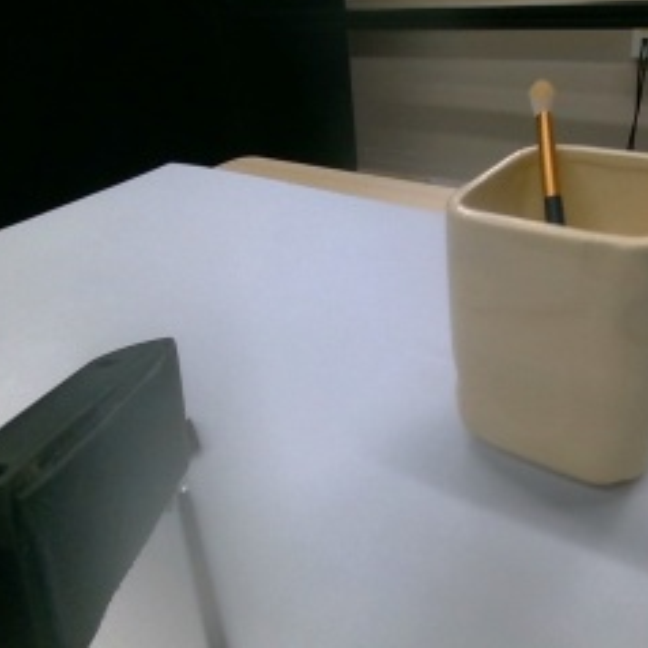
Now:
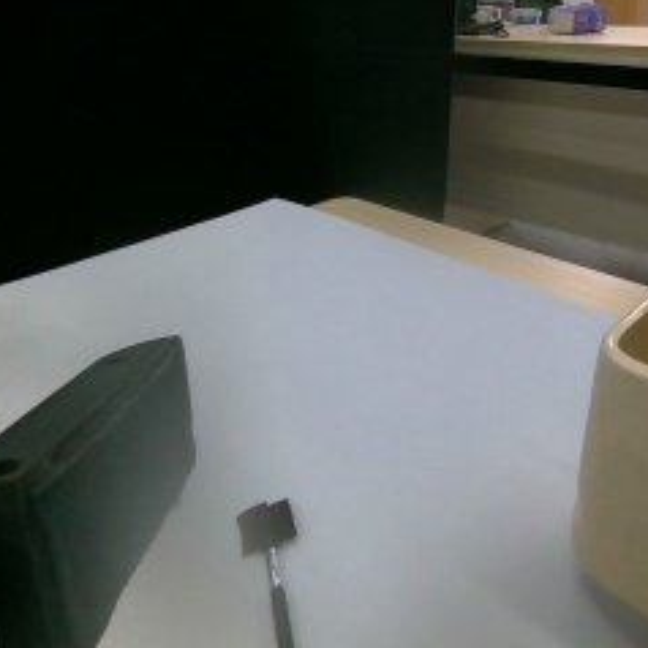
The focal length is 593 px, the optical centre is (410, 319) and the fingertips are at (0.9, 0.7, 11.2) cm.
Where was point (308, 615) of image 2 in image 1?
[213, 512]
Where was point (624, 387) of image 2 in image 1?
[474, 240]
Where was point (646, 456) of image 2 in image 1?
[498, 301]
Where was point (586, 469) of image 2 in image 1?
[455, 332]
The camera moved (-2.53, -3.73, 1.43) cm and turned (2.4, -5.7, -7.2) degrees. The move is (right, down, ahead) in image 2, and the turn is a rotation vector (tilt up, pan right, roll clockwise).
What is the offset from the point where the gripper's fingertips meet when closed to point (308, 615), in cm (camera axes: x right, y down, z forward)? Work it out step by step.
Match in image 1: (213, 512)
Lens distortion: small
With the camera's turn undone = (213, 512) rotated by (-2.4, 5.7, 7.2) degrees = (251, 511)
Shift in y = 511 - 615 = -104 px
Pixels from centre = 511 - 319 = 192 px
Depth = (focal length * move down - pixels from centre * move ahead) / shift = (593 * (-3.73) - 192 * 1.43) / (-104) = (-2211.89 - 274.56) / (-104) = -2486.45 / (-104) = 23.9 cm
Right of the camera = (x - centre x) * depth / focal length = (308 - 410) * 23.9 / 593 = -4.1 cm
Down from the camera = (y - centre y) * depth / focal length = (615 - 319) * 23.9 / 593 = 11.9 cm
Offset = (right, down, depth) - fingertips = (-4.1, 11.9, 23.9) - (0.9, 0.7, 11.2) = (-5.0, 11.2, 12.7) cm
Between the fingers? no
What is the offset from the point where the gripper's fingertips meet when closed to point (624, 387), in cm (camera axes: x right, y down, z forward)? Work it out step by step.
Match in image 1: (474, 240)
Lens distortion: small
With the camera's turn undone = (474, 240) rotated by (-2.4, 5.7, 7.2) degrees = (542, 276)
Shift in y = 276 - 387 = -111 px
Pixels from centre = 276 - 319 = -43 px
Depth = (focal length * move down - pixels from centre * move ahead) / shift = (593 * (-3.73) - (-43) * 1.43) / (-111) = (-2211.89 - (-61.49)) / (-111) = -2150.4 / (-111) = 19.4 cm
Right of the camera = (x - centre x) * depth / focal length = (624 - 410) * 19.4 / 593 = 7.0 cm
Down from the camera = (y - centre y) * depth / focal length = (387 - 319) * 19.4 / 593 = 2.2 cm
Offset = (right, down, depth) - fingertips = (7.0, 2.2, 19.4) - (0.9, 0.7, 11.2) = (6.1, 1.5, 8.2) cm
Between the fingers? no
